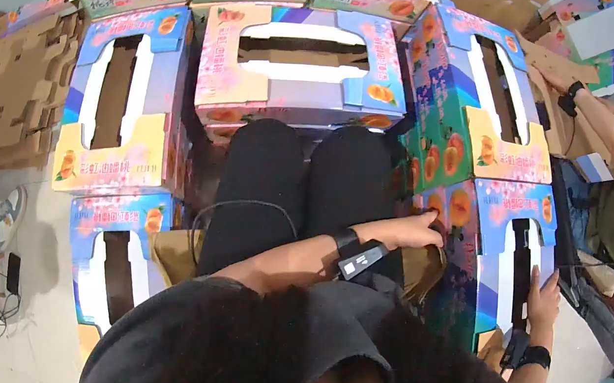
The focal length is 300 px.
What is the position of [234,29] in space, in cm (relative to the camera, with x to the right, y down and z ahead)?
(-14.2, -32.1, 52.1)

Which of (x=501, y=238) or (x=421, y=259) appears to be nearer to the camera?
(x=501, y=238)

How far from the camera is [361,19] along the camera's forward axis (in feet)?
1.879

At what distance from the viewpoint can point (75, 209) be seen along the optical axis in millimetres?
496

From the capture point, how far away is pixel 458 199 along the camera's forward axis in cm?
49.9

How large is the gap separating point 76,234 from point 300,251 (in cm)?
47.7

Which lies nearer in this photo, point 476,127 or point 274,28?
point 476,127

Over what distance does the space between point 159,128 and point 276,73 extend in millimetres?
230

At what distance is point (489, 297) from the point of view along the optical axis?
0.428m

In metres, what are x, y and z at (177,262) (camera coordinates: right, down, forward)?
(-0.221, 0.117, 0.469)

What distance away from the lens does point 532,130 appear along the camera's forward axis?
493 millimetres

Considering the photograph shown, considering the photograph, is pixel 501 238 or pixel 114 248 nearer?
pixel 501 238

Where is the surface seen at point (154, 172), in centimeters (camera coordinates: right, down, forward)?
(-25.4, -3.5, 45.8)

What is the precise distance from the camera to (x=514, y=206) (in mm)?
459

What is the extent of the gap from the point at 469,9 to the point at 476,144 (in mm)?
1056

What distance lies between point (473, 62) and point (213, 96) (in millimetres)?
509

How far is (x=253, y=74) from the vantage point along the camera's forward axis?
0.509m

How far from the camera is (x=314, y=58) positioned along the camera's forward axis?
62.0 centimetres

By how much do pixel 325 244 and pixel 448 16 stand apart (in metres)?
0.530

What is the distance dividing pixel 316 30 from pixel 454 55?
0.280 metres

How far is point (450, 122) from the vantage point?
52.0 centimetres
